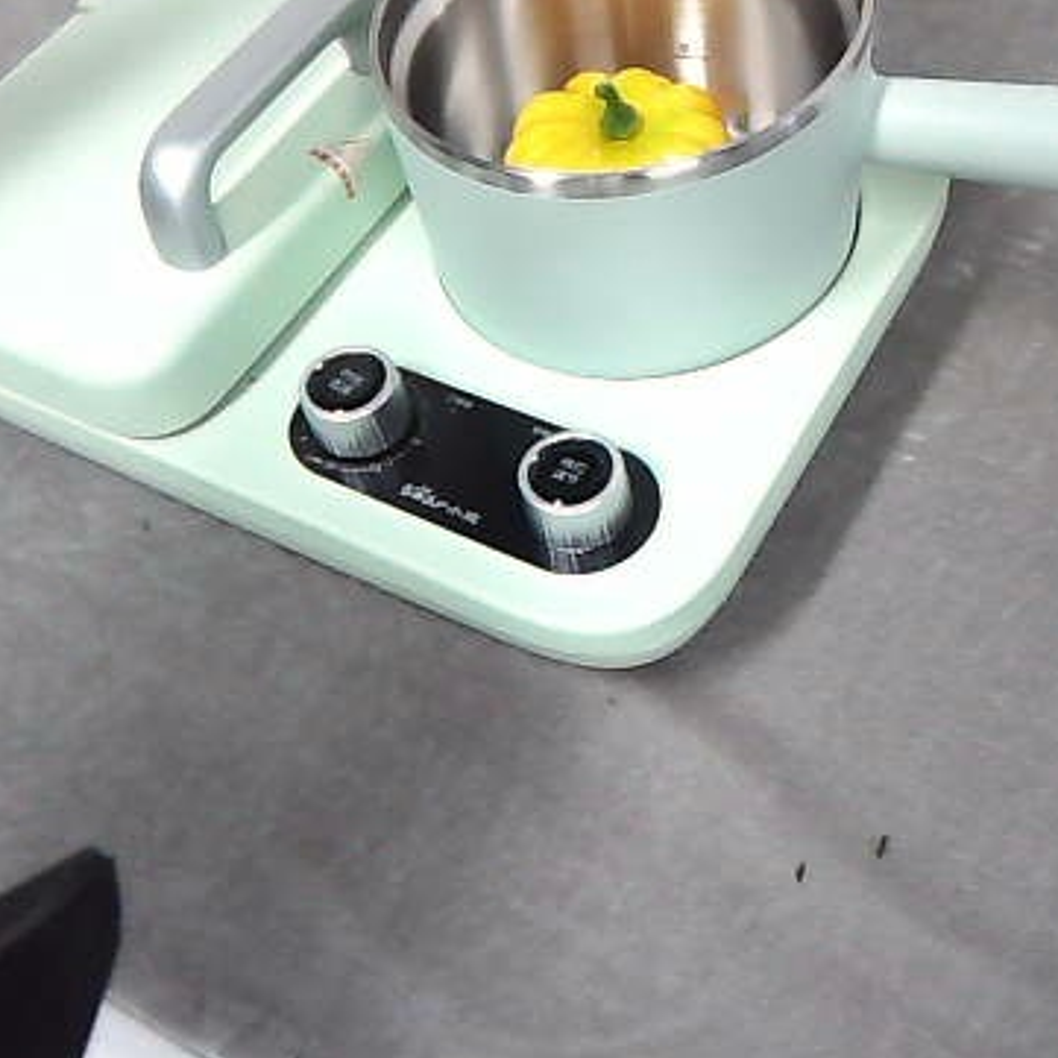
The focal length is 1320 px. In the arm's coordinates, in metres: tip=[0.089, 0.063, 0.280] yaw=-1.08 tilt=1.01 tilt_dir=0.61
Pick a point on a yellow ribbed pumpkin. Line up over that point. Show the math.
Yellow ribbed pumpkin: pixel (616, 118)
Going straight down, the gripper lands: below the image
Error right in the image ≈ -0.023 m
Error up in the image ≈ 0.328 m
Image right, in the arm's axes = (cos(yaw), sin(yaw)) = (cos(-1.08), sin(-1.08)) = (0.471, -0.882)
Image up, in the arm's axes = (-sin(yaw), cos(yaw)) = (0.882, 0.471)
Move = error right × image right + error up × image up = -0.023 × (0.471, -0.882) + 0.328 × (0.882, 0.471) = (0.278, 0.175) m
Target = tip + move = (0.089, 0.063) + (0.278, 0.175) = (0.367, 0.238) m
Distance to move = √(0.278² + 0.175²) = 0.328 m
Lined up before the move (within 0.02 m)? 0.328 ≥ 0.02, so no
